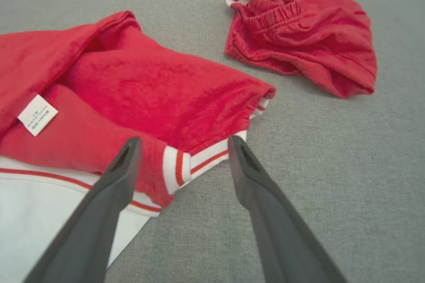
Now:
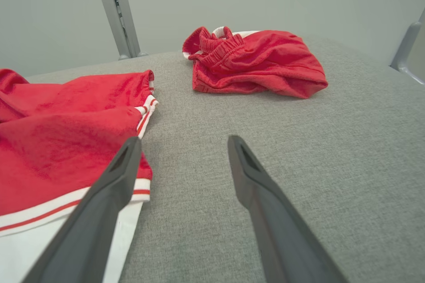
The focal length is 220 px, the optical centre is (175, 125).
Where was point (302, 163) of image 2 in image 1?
[309, 173]
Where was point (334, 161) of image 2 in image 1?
[340, 180]
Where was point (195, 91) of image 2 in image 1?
[226, 55]
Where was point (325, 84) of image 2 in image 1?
[370, 90]
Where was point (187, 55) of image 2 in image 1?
[229, 1]
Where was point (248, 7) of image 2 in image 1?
out of view
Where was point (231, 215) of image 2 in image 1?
[224, 206]
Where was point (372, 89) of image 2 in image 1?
[418, 106]
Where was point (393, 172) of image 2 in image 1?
[390, 207]
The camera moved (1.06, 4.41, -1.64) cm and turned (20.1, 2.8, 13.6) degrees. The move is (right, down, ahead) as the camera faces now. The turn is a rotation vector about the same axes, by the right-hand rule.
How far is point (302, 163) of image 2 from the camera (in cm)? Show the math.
Same point in image 1: (309, 173)
Lens distortion: small
With the camera's turn undone = (309, 173) rotated by (-20.1, -2.8, -13.6) degrees = (328, 223)
Shift in y = 223 - 163 = 60 px
Pixels from centre = 223 - 125 = 98 px
Depth = (focal length · move down - pixels from centre · move ahead) / shift = (220 · 4.41 - 98 · (-1.64)) / 60 = (970.2 - (-160.72)) / 60 = 1130.92 / 60 = 18.8 cm
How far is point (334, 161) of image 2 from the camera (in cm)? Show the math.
Same point in image 1: (340, 180)
Lens distortion: small
With the camera's turn undone = (340, 180) rotated by (-20.1, -2.8, -13.6) degrees = (362, 222)
Shift in y = 222 - 161 = 61 px
Pixels from centre = 222 - 125 = 97 px
Depth = (focal length · move down - pixels from centre · move ahead) / shift = (220 · 4.41 - 97 · (-1.64)) / 61 = (970.2 - (-159.08)) / 61 = 1129.28 / 61 = 18.5 cm
